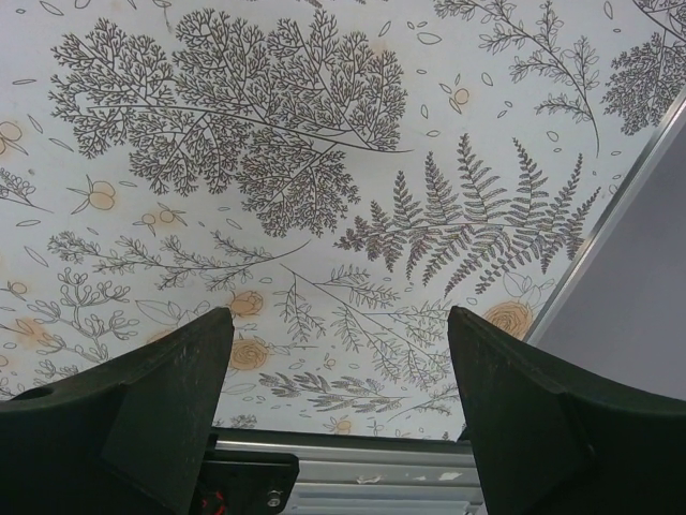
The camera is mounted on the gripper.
Operator: Please identify which of point (6,274) and point (571,220) is nearest the camera.
Robot: point (6,274)
Operator: what is distance between point (483,190) and point (628,237)
Robot: 12.8 cm
Operator: From this vantage point, how far off is point (628,237)?
Robot: 28.4 cm
Operator: Camera distance of point (191,194)?
Robot: 20.8 cm
Operator: how far away is point (191,194) from point (6,274)
Robot: 10.4 cm
